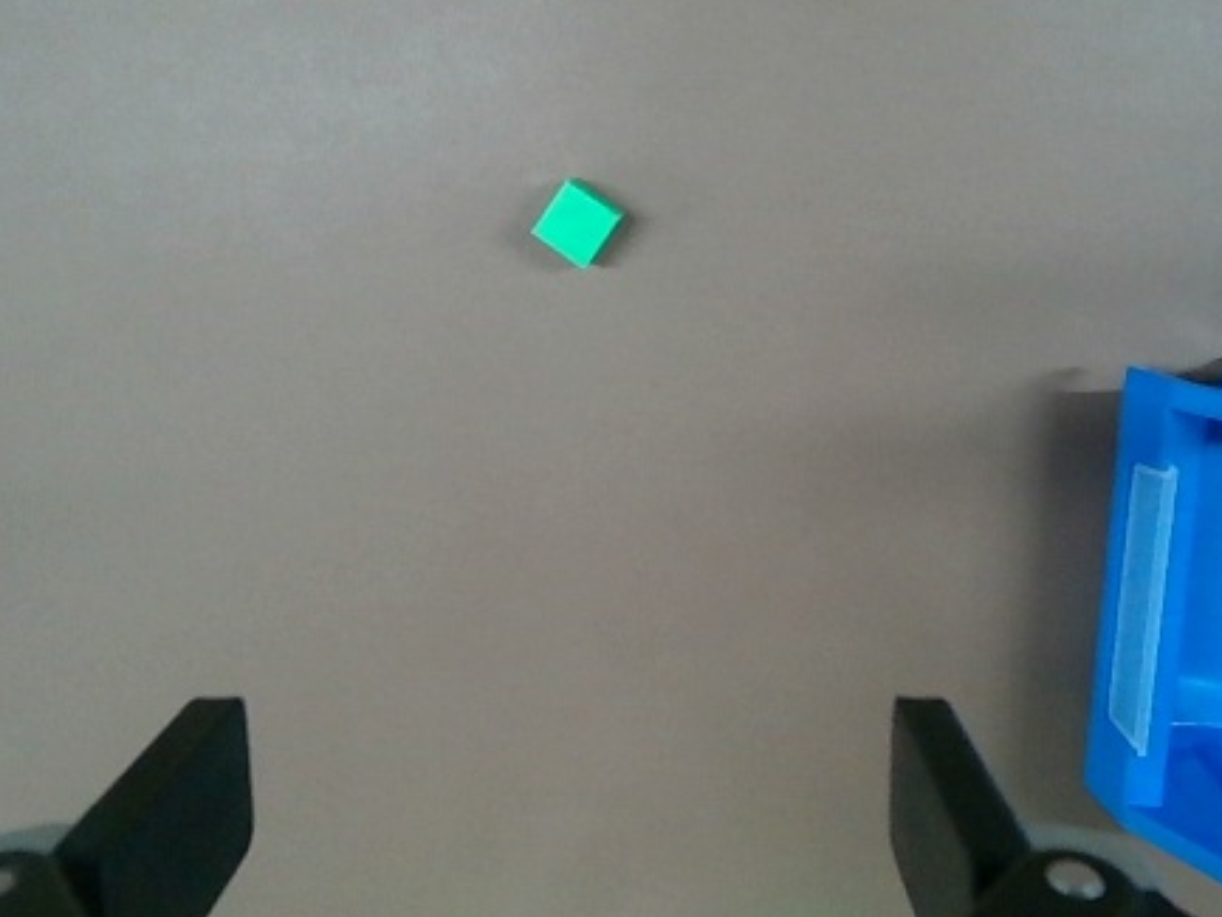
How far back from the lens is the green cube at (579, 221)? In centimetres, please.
56.7 cm
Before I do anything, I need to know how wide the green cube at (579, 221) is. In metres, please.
0.036 m
